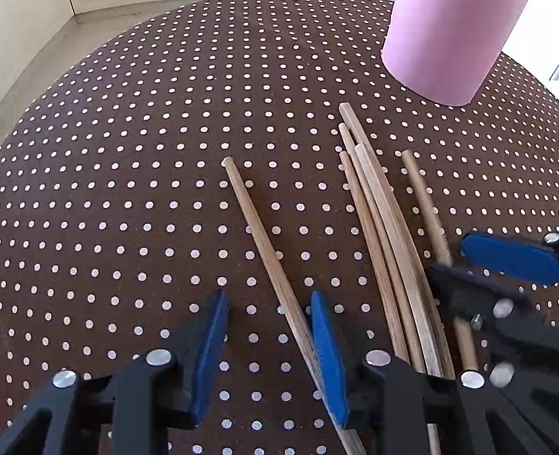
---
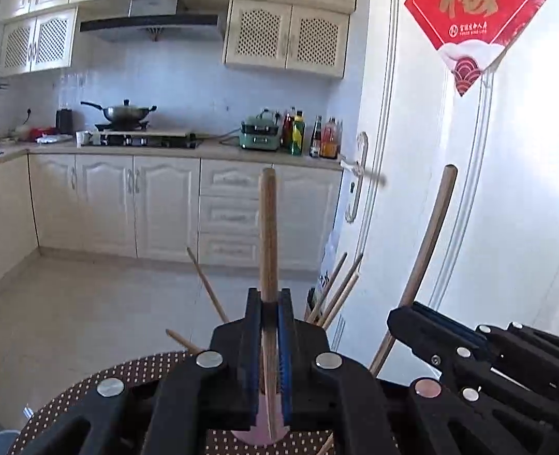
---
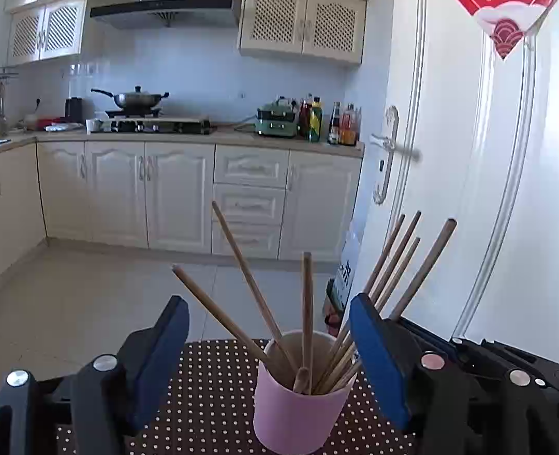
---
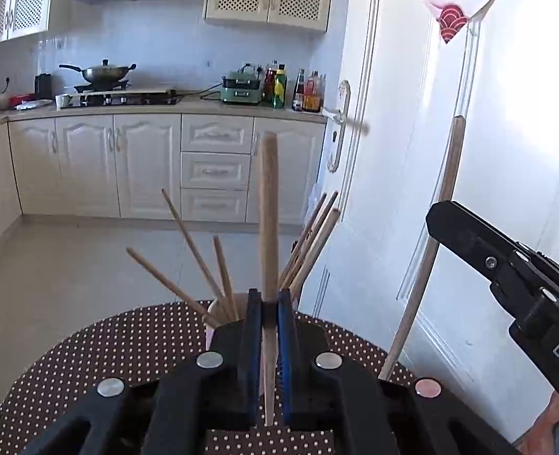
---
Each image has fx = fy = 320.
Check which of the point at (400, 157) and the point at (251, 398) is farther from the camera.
The point at (400, 157)

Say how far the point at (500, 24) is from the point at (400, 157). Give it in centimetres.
32.4 centimeters

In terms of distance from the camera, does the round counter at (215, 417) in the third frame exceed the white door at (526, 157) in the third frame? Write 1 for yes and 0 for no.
0

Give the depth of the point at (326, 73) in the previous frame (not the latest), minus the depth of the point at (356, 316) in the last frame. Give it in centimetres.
120.0 centimeters

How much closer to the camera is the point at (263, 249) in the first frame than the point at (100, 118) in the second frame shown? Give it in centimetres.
182.6 centimeters

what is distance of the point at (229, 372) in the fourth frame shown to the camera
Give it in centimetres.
7.9 centimeters

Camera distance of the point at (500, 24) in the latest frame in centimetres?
30.0 centimeters

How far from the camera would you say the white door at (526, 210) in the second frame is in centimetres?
34.2 centimeters

